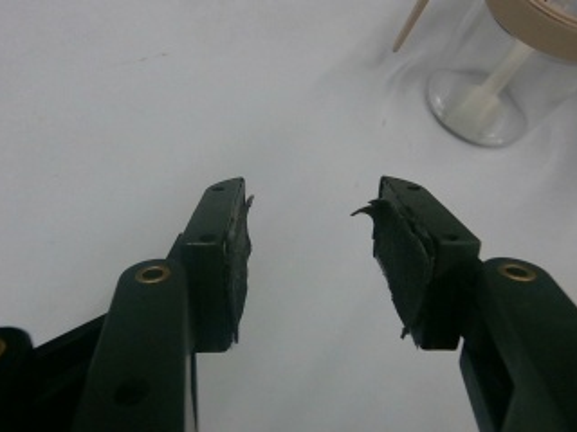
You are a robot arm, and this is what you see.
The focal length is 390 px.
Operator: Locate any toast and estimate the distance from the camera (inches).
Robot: I can't find the toast in this picture.
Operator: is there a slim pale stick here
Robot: yes
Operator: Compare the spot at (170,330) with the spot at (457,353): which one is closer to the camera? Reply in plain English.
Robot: The spot at (170,330), I think.
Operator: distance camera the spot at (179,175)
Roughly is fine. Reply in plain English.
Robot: Close to 9 inches.
